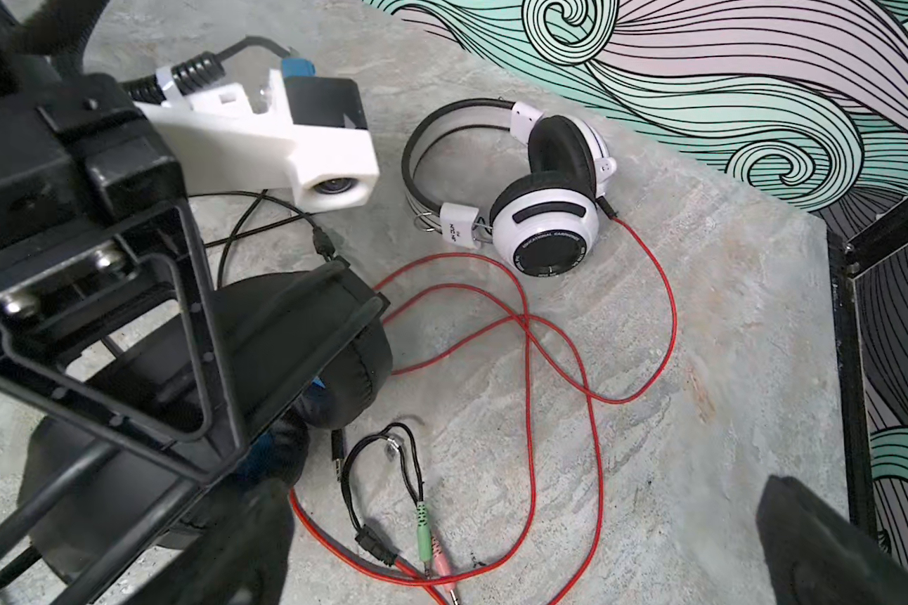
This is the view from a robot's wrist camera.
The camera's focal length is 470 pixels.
Input: Work out how far the gripper fingertips are from the white-and-black headphones @ (x=541, y=226). A rough figure will do.
Output: 31 centimeters
